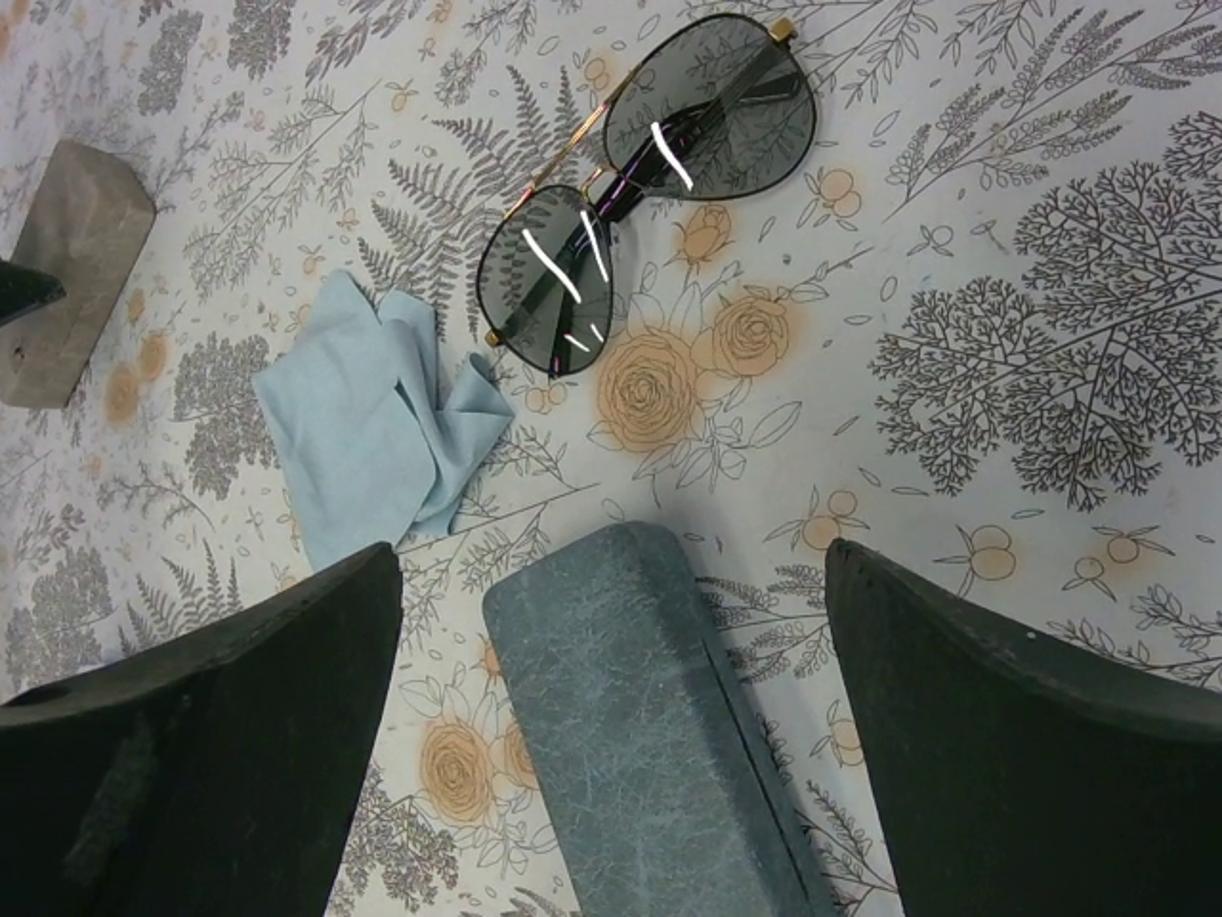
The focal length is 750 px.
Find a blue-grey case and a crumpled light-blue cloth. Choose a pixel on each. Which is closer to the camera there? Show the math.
Blue-grey case: at (640, 707), depth ≈ 21.8 cm
Crumpled light-blue cloth: at (382, 430), depth ≈ 31.5 cm
Compare the depths: 21.8 < 31.5
Closer to the camera: blue-grey case
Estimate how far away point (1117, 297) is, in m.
0.190
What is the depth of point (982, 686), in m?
0.085
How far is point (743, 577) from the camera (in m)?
0.241
